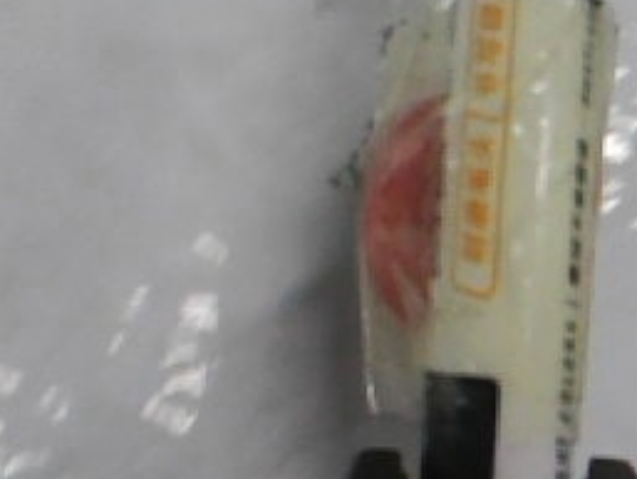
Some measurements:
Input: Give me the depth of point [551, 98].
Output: 9.3 centimeters
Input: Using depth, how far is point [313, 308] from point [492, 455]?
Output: 5.4 centimeters
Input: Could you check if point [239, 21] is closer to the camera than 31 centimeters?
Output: yep
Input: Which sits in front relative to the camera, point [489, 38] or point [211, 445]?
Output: point [489, 38]
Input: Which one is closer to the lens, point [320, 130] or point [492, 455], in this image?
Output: point [492, 455]
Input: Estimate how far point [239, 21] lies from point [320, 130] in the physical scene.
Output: 1.6 centimeters
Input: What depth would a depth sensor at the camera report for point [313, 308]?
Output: 14.5 centimeters
